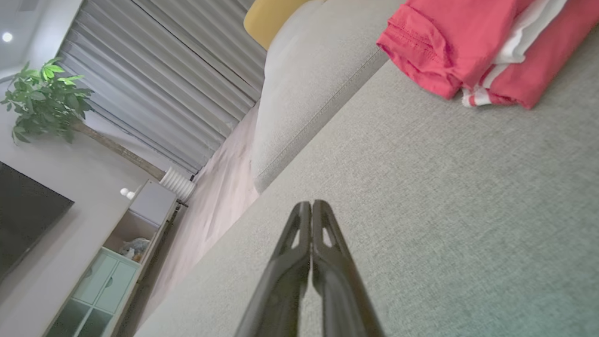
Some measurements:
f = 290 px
[request] Q: distance between the low cabinet at column 117, row 259 and point column 389, row 278? [centimetres] Digits only.
[reply] 257
[request] how far away is the potted plant at column 45, row 97 from the camera in this shot
[centimetres] Digits only.
[reply] 279
[request] Give me the depth of the low cabinet at column 117, row 259. [centimetres] Digits only.
[reply] 221
